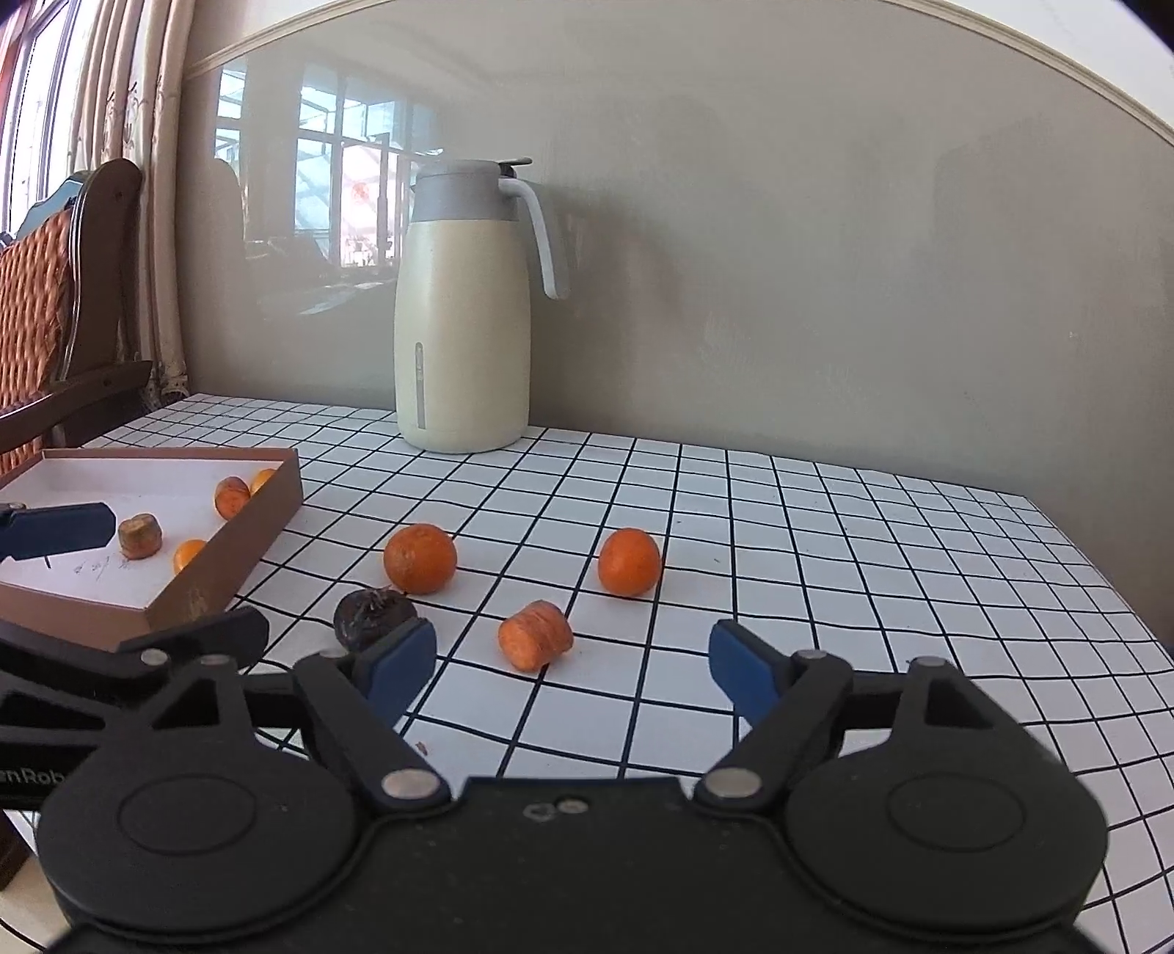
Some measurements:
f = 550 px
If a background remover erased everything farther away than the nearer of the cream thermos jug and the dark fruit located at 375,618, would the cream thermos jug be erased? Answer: yes
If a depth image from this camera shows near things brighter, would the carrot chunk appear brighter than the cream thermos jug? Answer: yes
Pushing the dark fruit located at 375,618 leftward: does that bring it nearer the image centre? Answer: no
